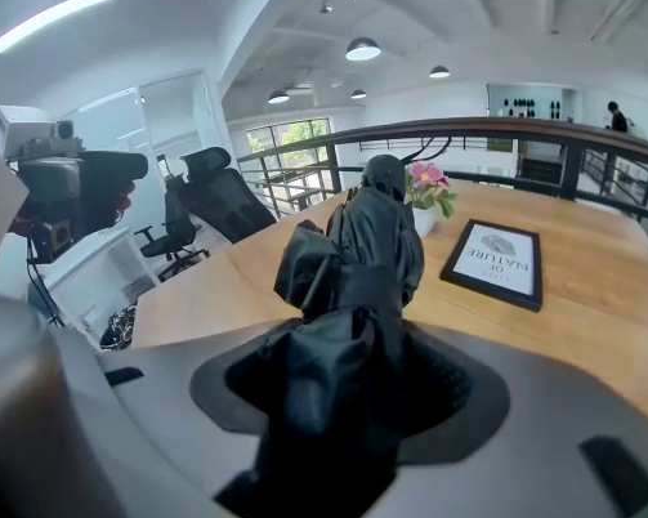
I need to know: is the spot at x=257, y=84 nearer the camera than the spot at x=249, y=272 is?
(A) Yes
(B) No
(B)
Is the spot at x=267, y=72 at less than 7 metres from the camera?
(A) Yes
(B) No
(A)
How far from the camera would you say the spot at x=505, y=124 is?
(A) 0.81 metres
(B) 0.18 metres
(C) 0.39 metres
(C)
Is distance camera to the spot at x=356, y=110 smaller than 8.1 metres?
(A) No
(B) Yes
(B)
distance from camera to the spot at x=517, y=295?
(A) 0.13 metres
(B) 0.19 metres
(B)
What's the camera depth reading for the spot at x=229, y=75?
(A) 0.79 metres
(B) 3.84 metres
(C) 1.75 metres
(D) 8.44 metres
(C)
